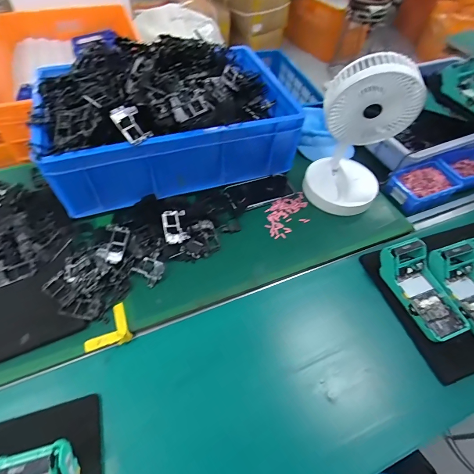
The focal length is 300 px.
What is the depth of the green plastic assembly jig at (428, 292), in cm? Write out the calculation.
Edges: (393, 245), (446, 340)
True size ≈ 18.7 cm
Size in pixels = sqrt((446 - 393)^2 + (340 - 245)^2) = 109 px
Distance = focal length * true size / size in pixels = 300 * 18.7 / 109 = 51.5 cm
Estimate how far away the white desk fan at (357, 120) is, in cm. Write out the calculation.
Edges: (399, 53), (317, 208)
True size ≈ 33.7 cm
Size in pixels = sqrt((399 - 317)^2 + (208 - 53)^2) = 175 px
Distance = focal length * true size / size in pixels = 300 * 33.7 / 175 = 57.8 cm
